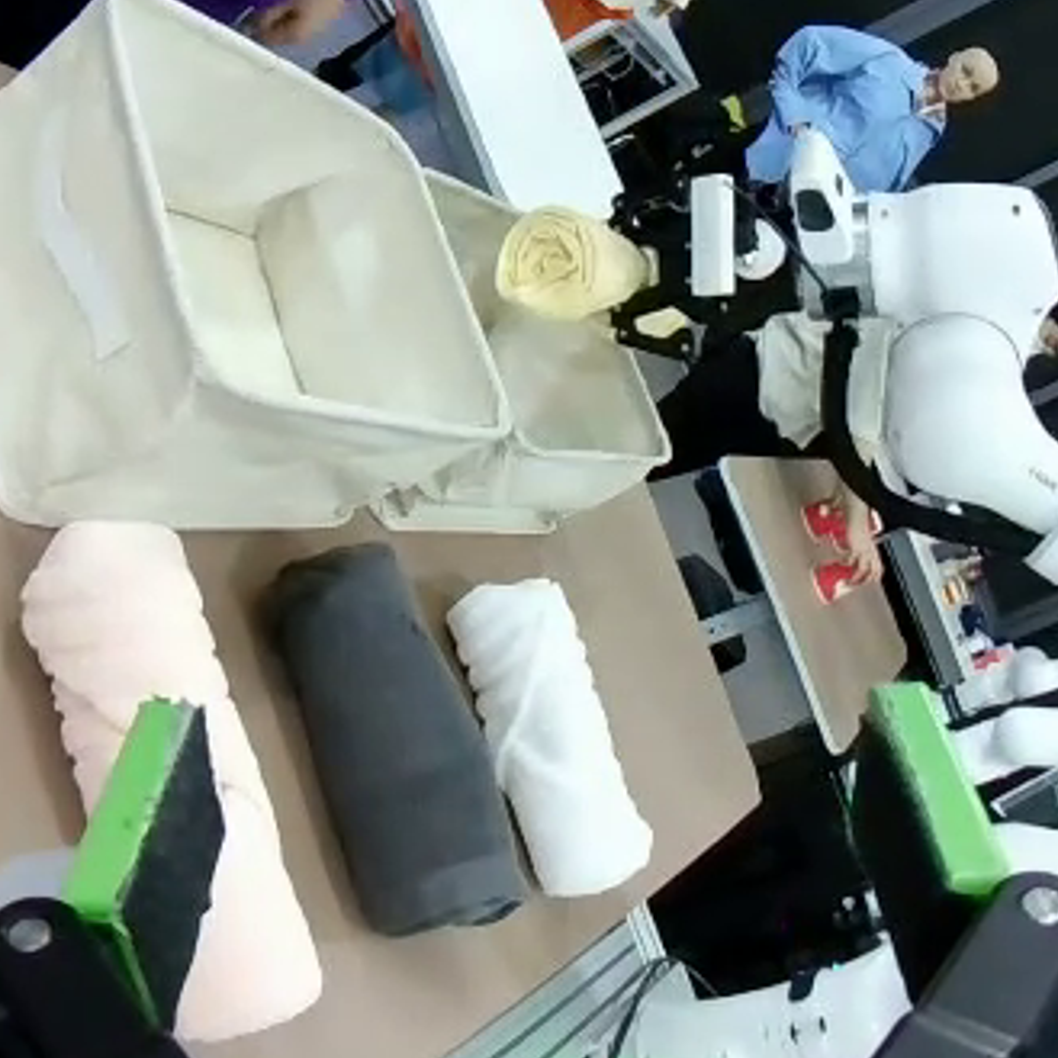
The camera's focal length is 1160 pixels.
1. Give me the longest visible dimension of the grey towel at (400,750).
I'd put the grey towel at (400,750) at 20.1cm.
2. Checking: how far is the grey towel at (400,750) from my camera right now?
Its depth is about 56.4cm.
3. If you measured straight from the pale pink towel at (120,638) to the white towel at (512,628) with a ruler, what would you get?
Approximately 34.0cm.
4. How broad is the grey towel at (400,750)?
8.6cm
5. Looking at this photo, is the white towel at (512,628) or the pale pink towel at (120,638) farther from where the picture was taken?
The white towel, I'd say.
